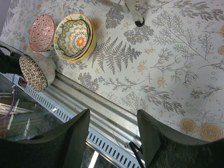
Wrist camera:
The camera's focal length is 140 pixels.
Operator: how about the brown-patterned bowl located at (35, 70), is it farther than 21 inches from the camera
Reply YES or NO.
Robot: NO
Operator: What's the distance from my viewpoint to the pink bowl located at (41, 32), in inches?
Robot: approx. 17.3 inches
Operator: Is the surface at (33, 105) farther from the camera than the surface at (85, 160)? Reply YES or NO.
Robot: YES
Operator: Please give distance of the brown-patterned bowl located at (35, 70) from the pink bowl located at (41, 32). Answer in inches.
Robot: approx. 5.8 inches
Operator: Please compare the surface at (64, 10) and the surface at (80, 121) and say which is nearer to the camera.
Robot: the surface at (80, 121)
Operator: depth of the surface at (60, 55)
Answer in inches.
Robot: approx. 14.2 inches
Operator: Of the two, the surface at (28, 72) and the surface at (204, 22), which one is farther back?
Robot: the surface at (28, 72)
